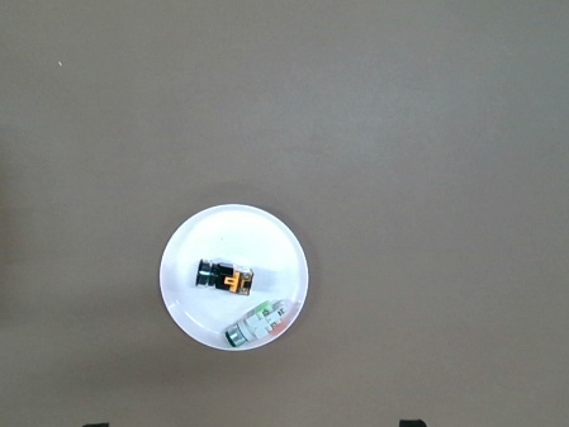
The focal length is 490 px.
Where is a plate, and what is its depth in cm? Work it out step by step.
Position in the image: (240, 235)
Endpoints: (160, 277), (307, 277)
Apparent span = 307 - 160 = 147 px
True span: about 18.4 cm
Depth = focal length * true span / apparent span = 490 * 18.4 / 147 = 61.3 cm
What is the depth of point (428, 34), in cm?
59.7
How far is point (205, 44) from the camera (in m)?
0.59
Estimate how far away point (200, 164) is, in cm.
61.0
